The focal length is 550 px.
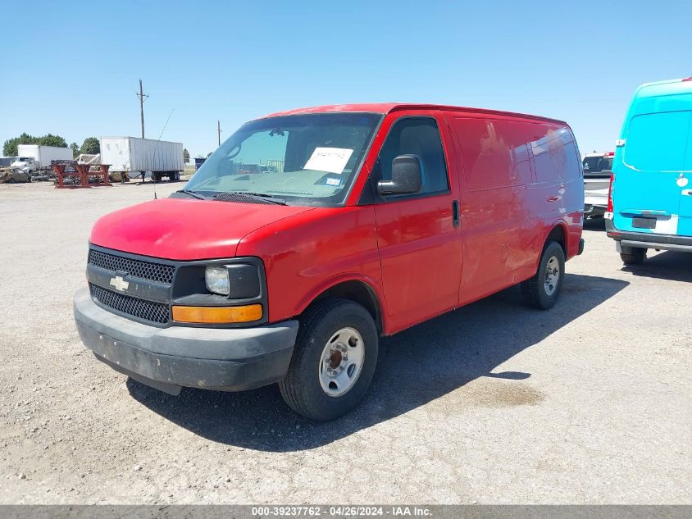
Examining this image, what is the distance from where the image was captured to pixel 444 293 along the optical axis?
4528 millimetres

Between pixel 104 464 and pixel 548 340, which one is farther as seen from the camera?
pixel 548 340

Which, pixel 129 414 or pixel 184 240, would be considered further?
pixel 129 414

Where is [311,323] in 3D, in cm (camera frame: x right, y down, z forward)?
(-22, 40, 341)

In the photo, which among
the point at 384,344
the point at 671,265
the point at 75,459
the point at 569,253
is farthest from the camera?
the point at 671,265

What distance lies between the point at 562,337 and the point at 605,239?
7.83 metres

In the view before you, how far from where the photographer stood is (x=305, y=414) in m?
3.54

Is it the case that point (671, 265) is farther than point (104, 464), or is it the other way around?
point (671, 265)

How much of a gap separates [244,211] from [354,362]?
1.28 metres

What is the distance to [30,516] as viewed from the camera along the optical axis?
2.73 m

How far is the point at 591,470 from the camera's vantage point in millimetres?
3120

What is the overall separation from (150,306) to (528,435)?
2511 mm

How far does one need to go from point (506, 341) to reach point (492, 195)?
145 cm

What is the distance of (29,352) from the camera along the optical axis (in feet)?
16.1

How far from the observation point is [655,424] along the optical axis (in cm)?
366

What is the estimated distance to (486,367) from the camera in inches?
185

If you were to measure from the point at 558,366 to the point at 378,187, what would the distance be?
2.32 meters

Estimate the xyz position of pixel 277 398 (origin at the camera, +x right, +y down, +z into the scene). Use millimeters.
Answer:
(-503, 1024, 4047)

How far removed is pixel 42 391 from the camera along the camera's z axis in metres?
4.14

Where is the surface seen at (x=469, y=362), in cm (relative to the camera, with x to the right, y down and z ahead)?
(108, 90, 481)

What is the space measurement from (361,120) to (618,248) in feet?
20.5

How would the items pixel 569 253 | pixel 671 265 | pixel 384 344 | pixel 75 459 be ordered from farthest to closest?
pixel 671 265
pixel 569 253
pixel 384 344
pixel 75 459

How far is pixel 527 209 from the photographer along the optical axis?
5.63 meters
